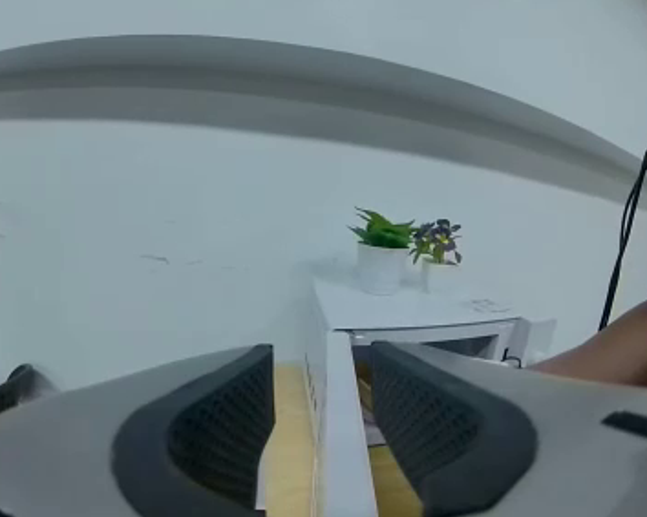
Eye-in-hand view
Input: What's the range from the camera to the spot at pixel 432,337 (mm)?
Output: 429 millimetres
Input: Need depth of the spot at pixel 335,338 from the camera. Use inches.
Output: 14.9 inches
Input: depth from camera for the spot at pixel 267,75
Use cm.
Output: 57.9 centimetres
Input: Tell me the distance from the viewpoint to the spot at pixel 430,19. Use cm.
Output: 46.4 centimetres
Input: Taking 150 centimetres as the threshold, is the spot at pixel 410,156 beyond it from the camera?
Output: no
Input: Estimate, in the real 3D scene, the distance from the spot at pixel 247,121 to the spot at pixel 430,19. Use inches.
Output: 19.9 inches
